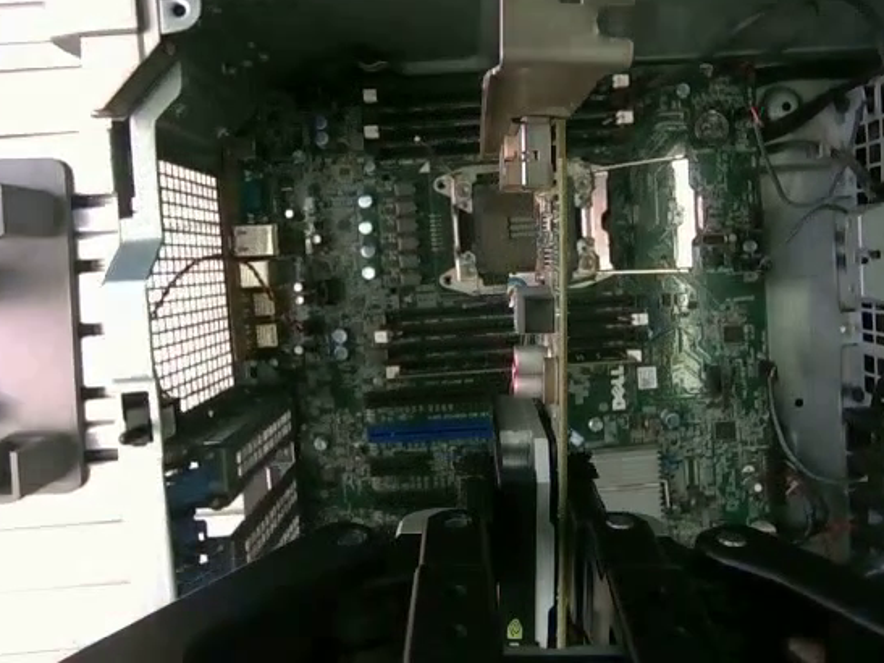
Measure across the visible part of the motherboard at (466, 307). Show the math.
True span ≈ 30.6 cm
Opposite edges: (245, 310), (763, 303)
Apparent span = √((763 − 245)² + (310 − 303)²) = 518 px
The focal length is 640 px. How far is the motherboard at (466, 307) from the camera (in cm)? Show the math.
Depth = focal length × true span ÷ apparent span = 640 × 30.6 ÷ 518 = 37.8 cm
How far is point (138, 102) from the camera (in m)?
0.237
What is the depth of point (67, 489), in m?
0.390
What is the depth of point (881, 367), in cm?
37.6
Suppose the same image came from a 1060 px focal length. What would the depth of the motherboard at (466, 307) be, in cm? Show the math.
Depth = focal length × true span ÷ apparent span = 1060 × 30.6 ÷ 518 = 62.6 cm
